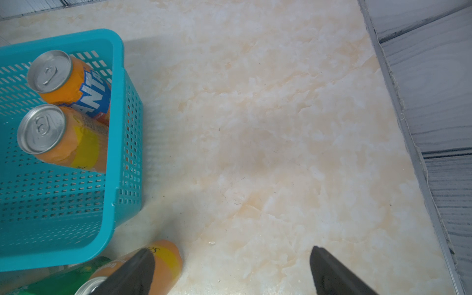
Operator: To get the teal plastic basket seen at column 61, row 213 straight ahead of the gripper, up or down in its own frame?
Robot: Move down.
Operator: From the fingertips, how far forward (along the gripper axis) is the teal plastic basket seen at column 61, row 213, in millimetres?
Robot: Close to 142 millimetres.
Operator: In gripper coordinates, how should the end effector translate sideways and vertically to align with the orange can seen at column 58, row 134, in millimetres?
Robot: It's 190 millimetres left and 28 millimetres up.
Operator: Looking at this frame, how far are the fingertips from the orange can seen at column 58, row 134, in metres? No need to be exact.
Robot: Approximately 0.22 metres.
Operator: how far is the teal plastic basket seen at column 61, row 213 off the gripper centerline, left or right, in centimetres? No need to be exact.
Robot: Roughly 29 centimetres left.
